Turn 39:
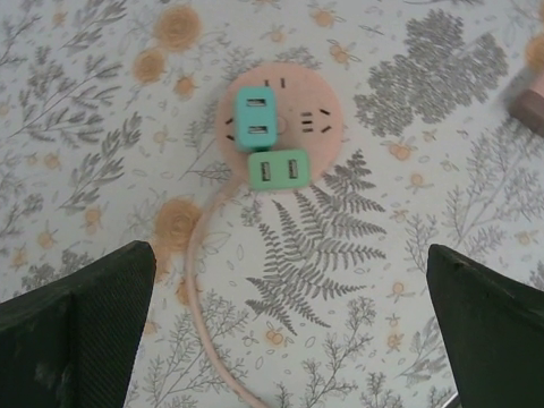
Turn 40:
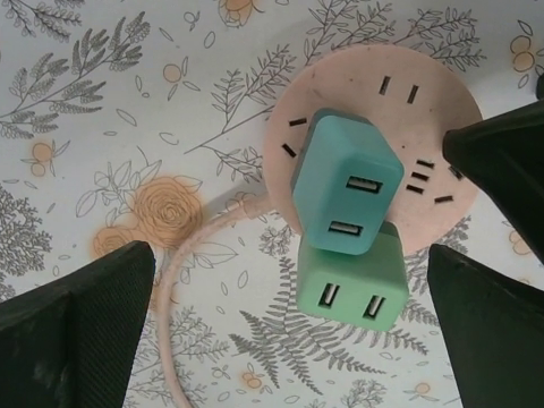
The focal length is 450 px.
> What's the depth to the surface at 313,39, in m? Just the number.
0.211
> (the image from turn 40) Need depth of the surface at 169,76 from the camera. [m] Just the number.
0.226
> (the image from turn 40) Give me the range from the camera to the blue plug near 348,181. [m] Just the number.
0.150
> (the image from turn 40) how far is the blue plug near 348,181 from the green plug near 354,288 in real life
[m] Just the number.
0.042
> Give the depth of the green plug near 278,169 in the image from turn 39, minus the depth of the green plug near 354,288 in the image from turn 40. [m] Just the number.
0.127
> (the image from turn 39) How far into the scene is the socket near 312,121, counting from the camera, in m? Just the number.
0.342
